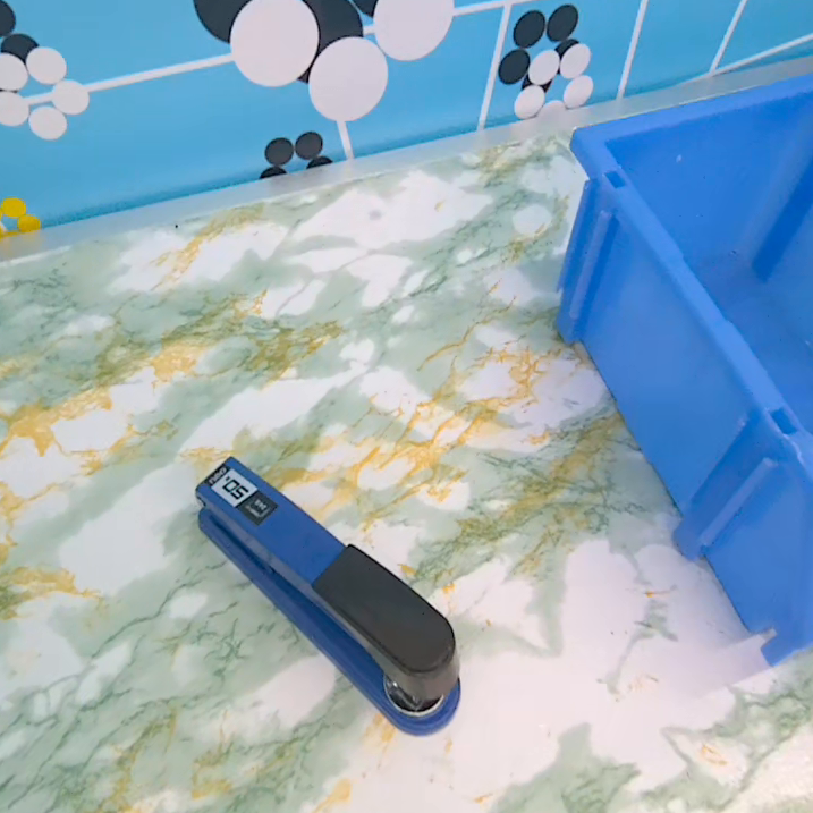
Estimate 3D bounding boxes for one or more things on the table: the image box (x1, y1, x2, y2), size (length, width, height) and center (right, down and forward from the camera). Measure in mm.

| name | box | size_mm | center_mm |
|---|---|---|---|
| blue stapler | [196, 458, 460, 735] | [140, 33, 58] | [-36, 78, 333] |

